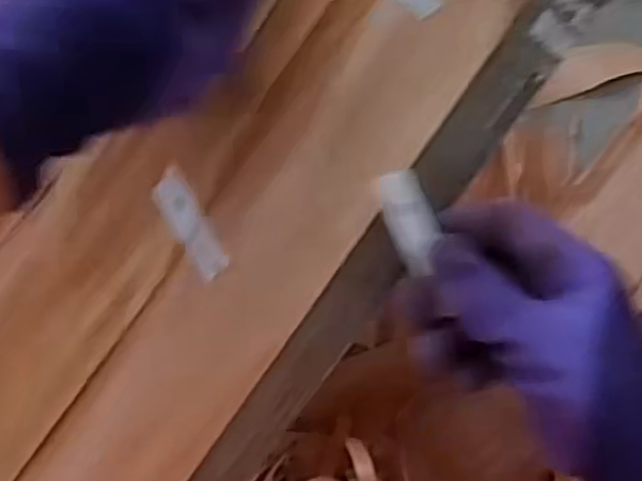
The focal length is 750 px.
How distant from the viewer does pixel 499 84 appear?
35.4 centimetres

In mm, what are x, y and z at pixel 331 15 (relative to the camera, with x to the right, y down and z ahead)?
(5, -103, 345)

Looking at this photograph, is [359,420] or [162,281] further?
[359,420]

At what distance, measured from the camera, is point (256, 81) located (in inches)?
13.41

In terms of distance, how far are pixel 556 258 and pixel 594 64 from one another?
41.97 inches

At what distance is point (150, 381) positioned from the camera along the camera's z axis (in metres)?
0.331

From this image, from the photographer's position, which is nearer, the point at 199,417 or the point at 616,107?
the point at 199,417

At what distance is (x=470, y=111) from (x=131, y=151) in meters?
0.157

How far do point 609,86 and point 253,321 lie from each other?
1.069 meters

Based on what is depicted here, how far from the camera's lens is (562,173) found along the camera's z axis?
4.009 feet

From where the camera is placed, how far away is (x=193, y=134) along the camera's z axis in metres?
0.336

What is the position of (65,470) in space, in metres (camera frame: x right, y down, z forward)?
(-0.110, 0.100, 0.325)

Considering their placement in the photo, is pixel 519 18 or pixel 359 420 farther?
pixel 359 420

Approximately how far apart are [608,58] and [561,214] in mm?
280

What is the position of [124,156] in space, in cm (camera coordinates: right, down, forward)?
(-8.7, -3.7, 33.3)

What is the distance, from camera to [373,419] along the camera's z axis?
3.748 ft

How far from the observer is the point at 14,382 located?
0.324m

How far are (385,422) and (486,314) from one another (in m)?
0.899

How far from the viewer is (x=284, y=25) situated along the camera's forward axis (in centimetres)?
34.3

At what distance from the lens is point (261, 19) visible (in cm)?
33.7

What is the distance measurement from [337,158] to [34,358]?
0.525 feet
